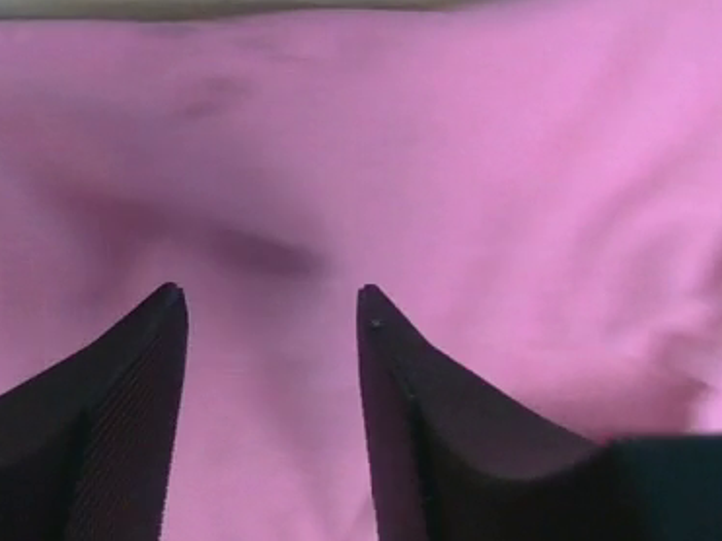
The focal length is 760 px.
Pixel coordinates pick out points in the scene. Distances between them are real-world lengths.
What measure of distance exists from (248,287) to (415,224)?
0.04 meters

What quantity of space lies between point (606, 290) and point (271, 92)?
108mm

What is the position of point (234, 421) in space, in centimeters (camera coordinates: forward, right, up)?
(19.2, -3.2, -3.7)

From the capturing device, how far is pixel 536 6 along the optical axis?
0.17 metres

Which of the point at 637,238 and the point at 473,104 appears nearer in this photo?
the point at 473,104

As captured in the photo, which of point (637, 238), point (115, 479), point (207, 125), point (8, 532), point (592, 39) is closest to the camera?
point (8, 532)

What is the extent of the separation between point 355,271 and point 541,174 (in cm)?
5.2

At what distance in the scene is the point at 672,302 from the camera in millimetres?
219

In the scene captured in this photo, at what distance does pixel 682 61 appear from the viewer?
19.0 cm

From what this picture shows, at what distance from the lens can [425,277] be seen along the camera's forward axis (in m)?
0.19

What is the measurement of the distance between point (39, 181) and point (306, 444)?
9.5 centimetres

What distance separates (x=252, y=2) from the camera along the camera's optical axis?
0.16 m

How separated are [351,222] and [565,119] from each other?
0.06m

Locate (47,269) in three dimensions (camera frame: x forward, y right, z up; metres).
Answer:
(0.163, -0.069, 0.000)

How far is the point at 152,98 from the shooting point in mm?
150

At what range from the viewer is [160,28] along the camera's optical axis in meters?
0.15

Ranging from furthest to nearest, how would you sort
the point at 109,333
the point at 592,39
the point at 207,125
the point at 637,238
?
the point at 637,238, the point at 592,39, the point at 207,125, the point at 109,333

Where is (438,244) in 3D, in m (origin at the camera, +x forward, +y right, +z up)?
(0.188, 0.019, 0.007)

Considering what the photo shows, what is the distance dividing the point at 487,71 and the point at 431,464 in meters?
0.13

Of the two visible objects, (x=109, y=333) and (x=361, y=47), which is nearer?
(x=109, y=333)

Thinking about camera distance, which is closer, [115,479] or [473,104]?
[115,479]

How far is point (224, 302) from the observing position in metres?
0.18

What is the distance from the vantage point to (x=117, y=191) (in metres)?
0.16
